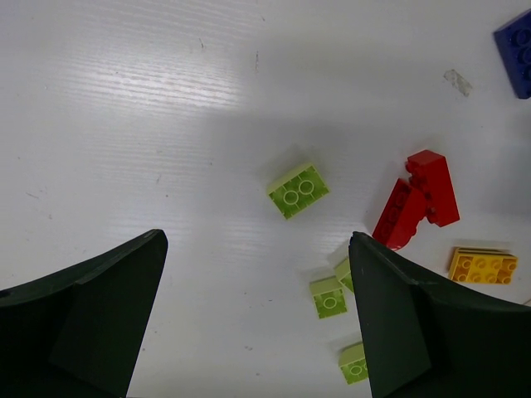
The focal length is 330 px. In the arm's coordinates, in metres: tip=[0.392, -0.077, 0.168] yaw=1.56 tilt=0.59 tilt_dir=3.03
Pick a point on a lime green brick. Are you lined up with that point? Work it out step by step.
Lime green brick: pixel (297, 191)
Going straight down, the gripper lands at: (248, 171)
Gap right in the image ~ 0.042 m
Gap up in the image ~ -0.014 m
Image right, in the arm's axes = (cos(yaw), sin(yaw)) = (cos(1.56), sin(1.56)) = (0.011, 1.000)
Image up, in the arm's axes = (-sin(yaw), cos(yaw)) = (-1.000, 0.011)
Move = gap right * image right + gap up * image up = 0.042 * (0.011, 1.000) + (-0.014) * (-1.000, 0.011) = (0.014, 0.042) m
New position = tip + move = (0.392, -0.077) + (0.014, 0.042) = (0.406, -0.035) m
Distance to move = sqrt(0.014**2 + 0.042**2) = 0.044 m
Lined up (within 0.02 m)? 0.044 >= 0.02, so no
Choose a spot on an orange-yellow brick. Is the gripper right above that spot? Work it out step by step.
Orange-yellow brick: pixel (483, 265)
Going straight down, the gripper lands at: (248, 171)
Gap right in the image ~ 0.232 m
Gap up in the image ~ -0.093 m
Image right, in the arm's axes = (cos(yaw), sin(yaw)) = (cos(1.56), sin(1.56)) = (0.011, 1.000)
Image up, in the arm's axes = (-sin(yaw), cos(yaw)) = (-1.000, 0.011)
Move = gap right * image right + gap up * image up = 0.232 * (0.011, 1.000) + (-0.093) * (-1.000, 0.011) = (0.096, 0.231) m
New position = tip + move = (0.392, -0.077) + (0.096, 0.231) = (0.488, 0.154) m
Distance to move = sqrt(0.096**2 + 0.231**2) = 0.250 m
Lined up (within 0.02 m)? 0.250 >= 0.02, so no
